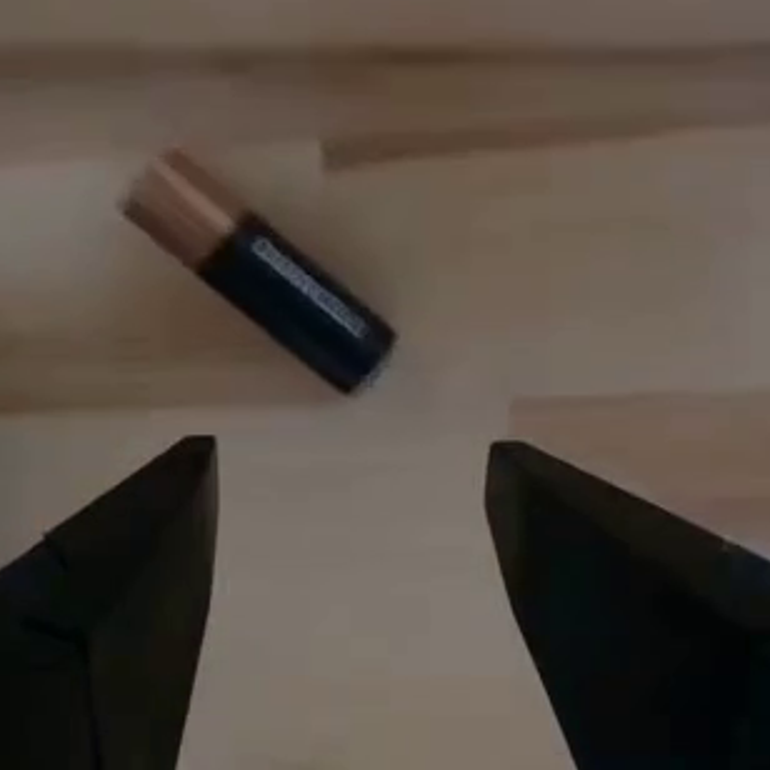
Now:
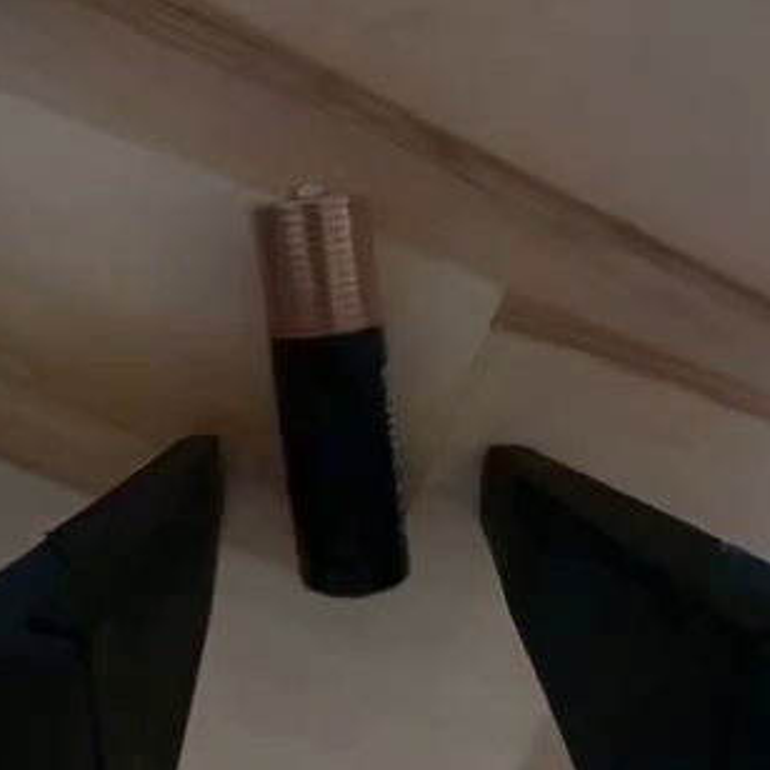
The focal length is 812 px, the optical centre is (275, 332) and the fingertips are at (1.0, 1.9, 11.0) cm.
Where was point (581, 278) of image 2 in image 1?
[369, 106]
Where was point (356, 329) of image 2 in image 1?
[233, 228]
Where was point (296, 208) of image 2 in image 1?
[144, 181]
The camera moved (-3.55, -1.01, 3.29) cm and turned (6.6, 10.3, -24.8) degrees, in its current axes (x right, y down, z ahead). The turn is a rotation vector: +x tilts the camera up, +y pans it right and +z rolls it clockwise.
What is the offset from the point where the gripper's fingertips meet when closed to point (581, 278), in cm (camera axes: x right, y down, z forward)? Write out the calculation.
Match in image 1: (369, 106)
Lens distortion: small
Corrected for the turn = (369, 106) rotated by (-6.6, -10.3, 24.8) degrees = (290, 231)
Shift in x = 290 - 581 = -291 px
Pixels from centre = 290 - 275 = 15 px
Depth = (focal length * move right - pixels from centre * move ahead) / shift = (812 * (-3.55) - 15 * 3.29) / (-291) = (-2882.6 - 49.35) / (-291) = -2931.95 / (-291) = 10.1 cm
Right of the camera = (x - centre x) * depth / focal length = (581 - 275) * 10.1 / 812 = 3.8 cm
Down from the camera = (y - centre y) * depth / focal length = (278 - 332) * 10.1 / 812 = -0.7 cm
Offset = (right, down, depth) - fingertips = (3.8, -0.7, 10.1) - (1.0, 1.9, 11.0) = (2.8, -2.6, -0.9) cm
Is that point where the fingertips would close? no
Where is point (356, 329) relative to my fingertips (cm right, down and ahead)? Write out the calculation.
Match in image 1: (233, 228)
Lens distortion: small
Corrected for the turn = (233, 228) rotated by (-6.6, -10.3, 24.8) degrees = (118, 279)
Shift in x = 118 - 356 = -238 px
Pixels from centre = 118 - 275 = -157 px
Depth = (focal length * move right - pixels from centre * move ahead) / shift = (812 * (-3.55) - (-157) * 3.29) / (-238) = (-2882.6 - (-516.53)) / (-238) = -2366.07 / (-238) = 9.9 cm
Right of the camera = (x - centre x) * depth / focal length = (356 - 275) * 9.9 / 812 = 1.0 cm
Down from the camera = (y - centre y) * depth / focal length = (329 - 332) * 9.9 / 812 = 0.0 cm
Offset = (right, down, depth) - fingertips = (1.0, 0.0, 9.9) - (1.0, 1.9, 11.0) = (0.0, -1.9, -1.1) cm
Is that point where the fingertips would close? no
